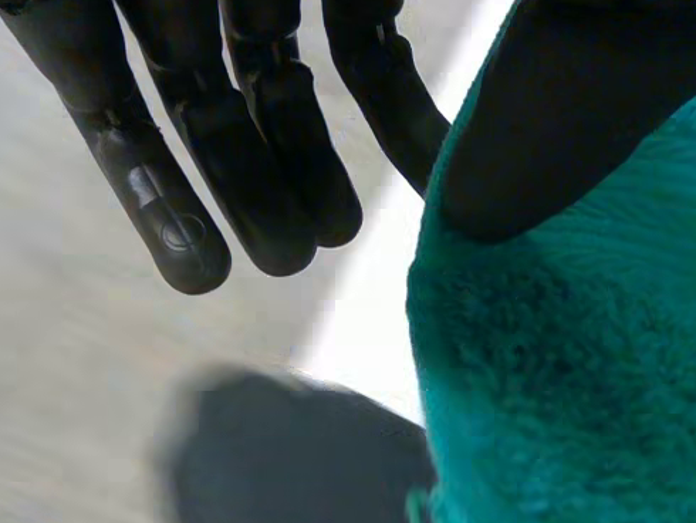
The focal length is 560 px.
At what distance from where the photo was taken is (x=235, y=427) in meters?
0.280

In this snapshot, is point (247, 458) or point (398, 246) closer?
point (247, 458)

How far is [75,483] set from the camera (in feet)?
1.737

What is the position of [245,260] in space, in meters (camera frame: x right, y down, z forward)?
(-0.107, 0.000, 0.577)

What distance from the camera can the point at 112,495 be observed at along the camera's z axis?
543 mm

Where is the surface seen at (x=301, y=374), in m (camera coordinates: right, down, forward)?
(-0.050, 0.123, 0.600)

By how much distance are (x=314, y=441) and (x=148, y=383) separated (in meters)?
0.348

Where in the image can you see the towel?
(618, 419)

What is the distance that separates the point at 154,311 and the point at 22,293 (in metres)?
0.118

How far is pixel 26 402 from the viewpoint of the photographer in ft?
1.668

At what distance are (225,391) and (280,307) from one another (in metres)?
0.295

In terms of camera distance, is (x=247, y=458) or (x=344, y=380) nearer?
(x=247, y=458)

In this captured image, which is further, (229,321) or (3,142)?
(229,321)

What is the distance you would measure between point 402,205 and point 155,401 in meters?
0.320

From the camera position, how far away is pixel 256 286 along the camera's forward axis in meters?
0.583

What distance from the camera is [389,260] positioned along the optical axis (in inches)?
21.22

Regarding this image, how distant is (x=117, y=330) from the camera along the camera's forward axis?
53.4 centimetres

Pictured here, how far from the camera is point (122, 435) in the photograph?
54.3 centimetres
